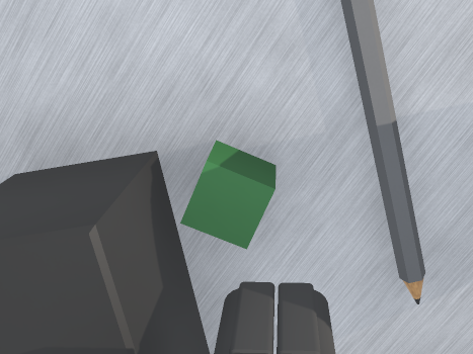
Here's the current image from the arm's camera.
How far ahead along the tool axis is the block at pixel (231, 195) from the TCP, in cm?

The along-axis distance from the fingertips to the block at pixel (231, 195) works out to 1.7 centimetres.

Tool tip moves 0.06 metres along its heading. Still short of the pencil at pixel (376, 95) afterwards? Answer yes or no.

no

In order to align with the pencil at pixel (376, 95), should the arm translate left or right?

To line up with the pencil at pixel (376, 95), the gripper must shift right.

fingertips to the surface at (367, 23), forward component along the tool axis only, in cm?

The approach-axis offset between the TCP and the surface at (367, 23) is 3.0 centimetres.

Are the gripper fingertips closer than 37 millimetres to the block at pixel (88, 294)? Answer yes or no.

no

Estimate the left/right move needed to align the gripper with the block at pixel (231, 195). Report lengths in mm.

Relative to the jaws, the side-to-side position of the block at pixel (231, 195) is 14 millimetres to the left.

